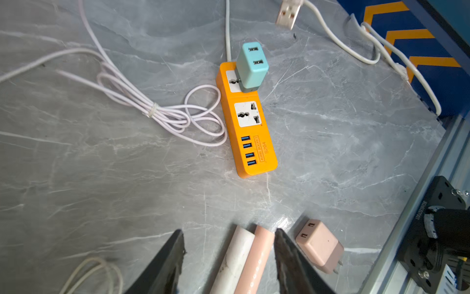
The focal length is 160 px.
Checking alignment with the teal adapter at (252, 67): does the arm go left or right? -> Right
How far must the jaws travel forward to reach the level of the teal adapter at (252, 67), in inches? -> 6.0 in
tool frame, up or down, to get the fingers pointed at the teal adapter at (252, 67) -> Up
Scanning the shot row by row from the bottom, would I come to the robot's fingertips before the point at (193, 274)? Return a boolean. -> False
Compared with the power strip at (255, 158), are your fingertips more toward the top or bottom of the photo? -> Bottom
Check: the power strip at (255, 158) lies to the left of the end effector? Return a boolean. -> False
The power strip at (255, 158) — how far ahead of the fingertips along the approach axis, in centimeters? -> 12.1 cm
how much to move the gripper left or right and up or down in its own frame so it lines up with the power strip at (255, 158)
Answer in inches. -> Right: 1.3 in, down: 1.0 in
